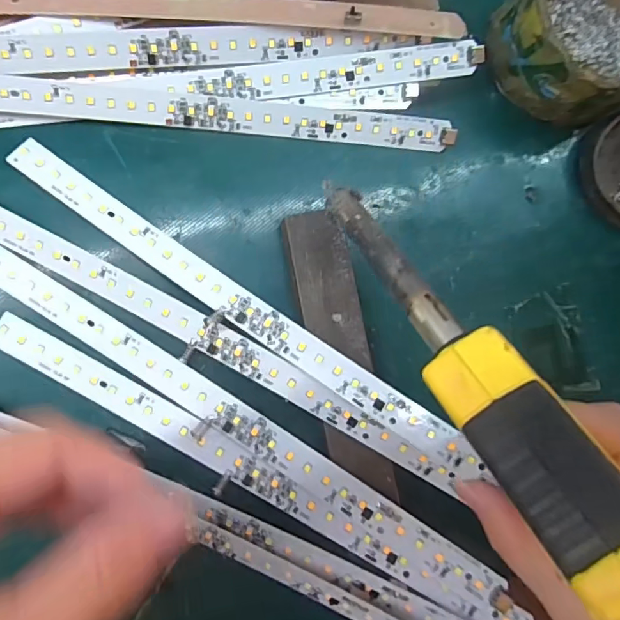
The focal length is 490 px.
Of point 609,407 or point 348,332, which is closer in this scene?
point 609,407

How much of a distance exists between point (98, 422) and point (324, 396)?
4.33 inches

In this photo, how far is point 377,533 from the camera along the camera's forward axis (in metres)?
0.24

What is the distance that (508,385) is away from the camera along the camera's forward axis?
0.15m

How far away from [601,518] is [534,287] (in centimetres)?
17.9

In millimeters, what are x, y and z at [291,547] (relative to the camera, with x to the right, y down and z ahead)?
(-10, 110, 234)

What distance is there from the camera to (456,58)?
0.26 meters

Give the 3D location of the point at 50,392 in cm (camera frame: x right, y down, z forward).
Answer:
(-12.5, 3.9, 23.0)

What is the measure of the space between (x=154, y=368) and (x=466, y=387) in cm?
14.8

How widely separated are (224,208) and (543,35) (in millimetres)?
183

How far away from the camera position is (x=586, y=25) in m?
0.27

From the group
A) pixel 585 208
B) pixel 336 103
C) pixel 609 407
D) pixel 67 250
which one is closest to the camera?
pixel 609 407

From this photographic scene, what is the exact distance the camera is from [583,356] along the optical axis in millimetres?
288

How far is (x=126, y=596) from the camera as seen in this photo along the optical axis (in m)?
0.13

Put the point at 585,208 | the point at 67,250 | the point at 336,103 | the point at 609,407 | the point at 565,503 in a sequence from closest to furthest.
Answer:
the point at 565,503, the point at 609,407, the point at 67,250, the point at 336,103, the point at 585,208

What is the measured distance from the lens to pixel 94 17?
0.23 meters

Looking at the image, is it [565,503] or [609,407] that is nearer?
[565,503]

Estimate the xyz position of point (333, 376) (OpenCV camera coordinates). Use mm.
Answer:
(10, 31, 233)

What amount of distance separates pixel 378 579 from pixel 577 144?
0.26 m

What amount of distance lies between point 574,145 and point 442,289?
11.8 centimetres

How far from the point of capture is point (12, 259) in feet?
0.75

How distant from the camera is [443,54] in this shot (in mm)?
258

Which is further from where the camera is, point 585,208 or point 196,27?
point 585,208
